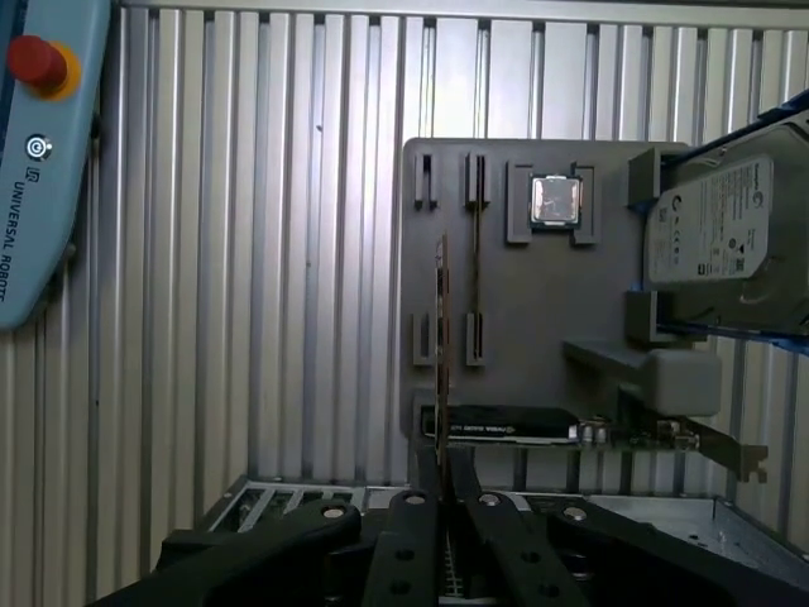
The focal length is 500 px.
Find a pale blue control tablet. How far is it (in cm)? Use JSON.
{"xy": [44, 190], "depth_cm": 31.8}
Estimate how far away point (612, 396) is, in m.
0.36
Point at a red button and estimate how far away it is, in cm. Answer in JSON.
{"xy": [37, 61], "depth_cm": 29.5}
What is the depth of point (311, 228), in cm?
35.6
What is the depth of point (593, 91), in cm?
35.4
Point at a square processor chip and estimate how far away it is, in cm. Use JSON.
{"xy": [555, 201], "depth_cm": 34.0}
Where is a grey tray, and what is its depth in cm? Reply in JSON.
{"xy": [544, 318], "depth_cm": 35.4}
